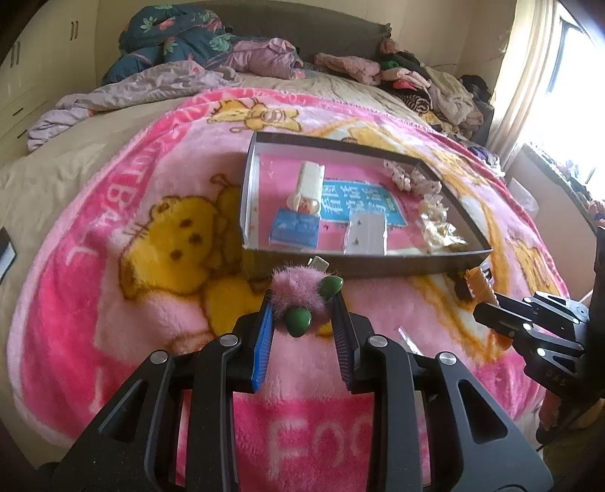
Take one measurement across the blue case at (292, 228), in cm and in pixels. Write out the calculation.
True span ≈ 4.1 cm
Opposite edges: (272, 225), (318, 233)
Span in pixels = √((318 - 272)² + (233 - 225)²) = 47 px
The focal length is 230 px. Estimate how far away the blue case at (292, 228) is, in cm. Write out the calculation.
Depth = focal length · true span / span in pixels = 230 · 4.1 / 47 = 20.1 cm
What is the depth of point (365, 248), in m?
0.22
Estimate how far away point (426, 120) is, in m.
1.37
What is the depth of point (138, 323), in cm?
13.9
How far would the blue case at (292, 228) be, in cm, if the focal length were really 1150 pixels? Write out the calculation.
Depth = focal length · true span / span in pixels = 1150 · 4.1 / 47 = 100.3 cm
